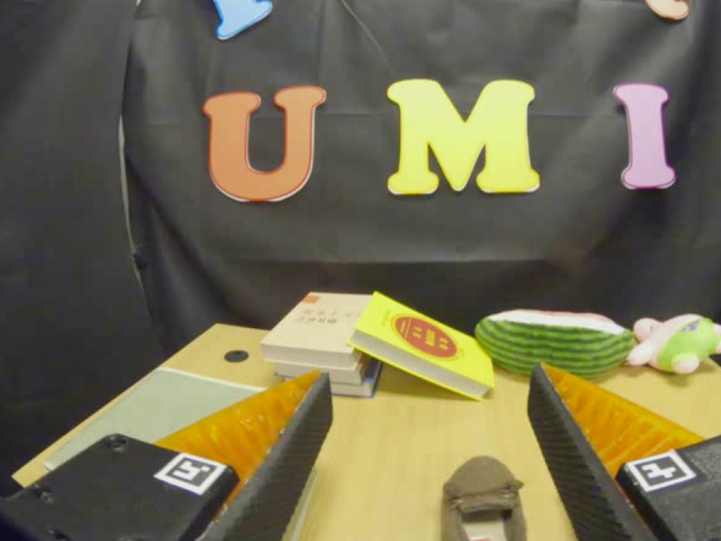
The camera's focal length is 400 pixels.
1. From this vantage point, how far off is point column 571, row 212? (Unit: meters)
0.822
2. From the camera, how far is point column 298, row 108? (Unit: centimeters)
88.9
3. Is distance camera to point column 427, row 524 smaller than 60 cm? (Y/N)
Y
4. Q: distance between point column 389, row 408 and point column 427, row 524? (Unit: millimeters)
282
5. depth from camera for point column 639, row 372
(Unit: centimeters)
61.1
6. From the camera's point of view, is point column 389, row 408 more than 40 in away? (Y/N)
N
